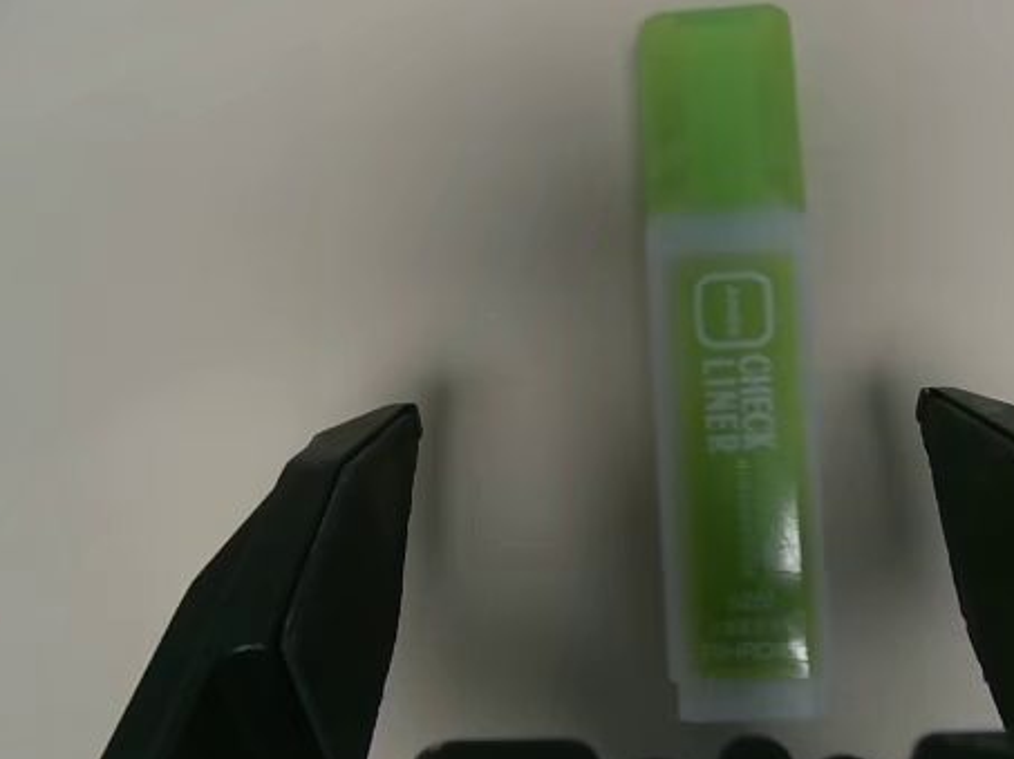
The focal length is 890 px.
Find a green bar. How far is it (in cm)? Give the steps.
Pixel: (715, 68)
Opposite edges: (641, 118), (795, 106)
Size in pixels = √((795 − 641)² + (118 − 106)²) = 154 px
Real size ≈ 2.5 cm
Depth = focal length × real size ÷ size in pixels = 890 × 2.5 ÷ 154 = 14.4 cm
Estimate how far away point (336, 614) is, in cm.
8.8
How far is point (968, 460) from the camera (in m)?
0.108
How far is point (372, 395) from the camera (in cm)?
15.3
